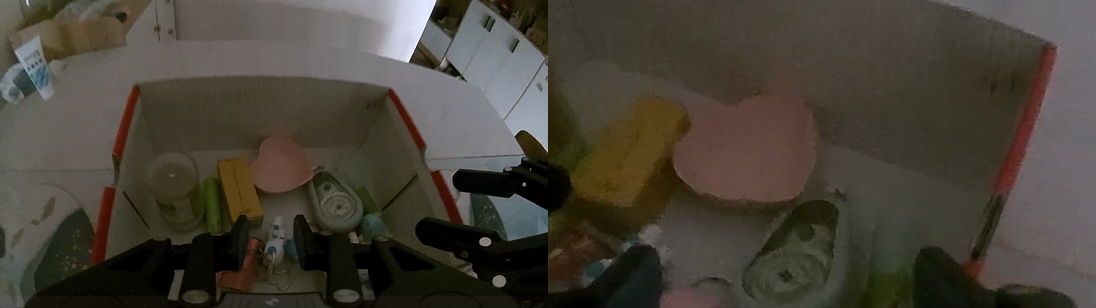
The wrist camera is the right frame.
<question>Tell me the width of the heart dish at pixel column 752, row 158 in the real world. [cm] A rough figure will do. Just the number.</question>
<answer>7</answer>
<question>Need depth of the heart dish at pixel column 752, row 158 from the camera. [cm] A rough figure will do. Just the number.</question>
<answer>32</answer>
